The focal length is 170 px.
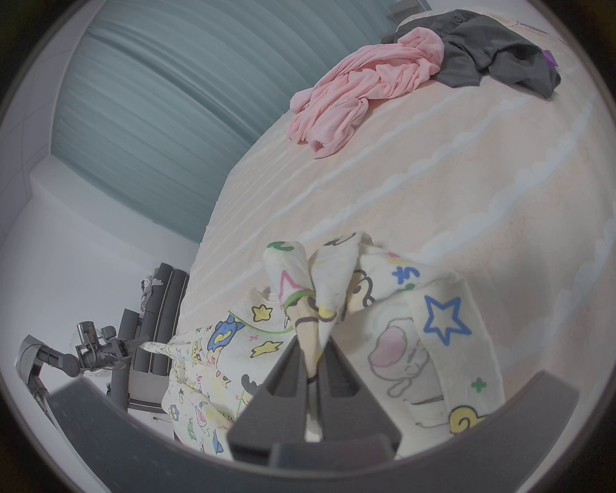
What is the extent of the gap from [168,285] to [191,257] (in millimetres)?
507

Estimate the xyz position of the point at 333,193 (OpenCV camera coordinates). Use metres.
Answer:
(0.031, -0.064, 0.189)

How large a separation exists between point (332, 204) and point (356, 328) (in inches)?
5.15

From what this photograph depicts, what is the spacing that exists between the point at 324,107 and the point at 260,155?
44.8 centimetres

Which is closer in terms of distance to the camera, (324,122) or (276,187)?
(324,122)

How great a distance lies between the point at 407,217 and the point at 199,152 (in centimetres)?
177.4

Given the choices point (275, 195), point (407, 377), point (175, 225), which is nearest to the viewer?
point (407, 377)

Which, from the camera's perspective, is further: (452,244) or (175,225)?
(175,225)

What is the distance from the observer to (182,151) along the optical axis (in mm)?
1175

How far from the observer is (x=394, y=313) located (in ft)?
0.30

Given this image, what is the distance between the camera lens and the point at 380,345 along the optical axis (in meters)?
0.09

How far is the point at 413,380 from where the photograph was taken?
0.223ft

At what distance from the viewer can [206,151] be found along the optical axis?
1.24 meters

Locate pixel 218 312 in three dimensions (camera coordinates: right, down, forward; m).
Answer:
(-0.157, 0.114, 0.260)

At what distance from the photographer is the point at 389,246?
117mm

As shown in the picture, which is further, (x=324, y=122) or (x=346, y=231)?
(x=324, y=122)

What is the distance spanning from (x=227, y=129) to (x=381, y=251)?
1617 mm

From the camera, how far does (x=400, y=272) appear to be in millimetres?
82

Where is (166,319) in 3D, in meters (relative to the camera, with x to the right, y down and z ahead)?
(-1.430, 0.733, 1.275)

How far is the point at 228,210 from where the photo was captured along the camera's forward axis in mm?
524

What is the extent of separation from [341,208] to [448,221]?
0.10 m

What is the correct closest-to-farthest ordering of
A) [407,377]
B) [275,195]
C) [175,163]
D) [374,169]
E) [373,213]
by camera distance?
1. [407,377]
2. [373,213]
3. [374,169]
4. [275,195]
5. [175,163]

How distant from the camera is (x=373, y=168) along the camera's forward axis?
164mm
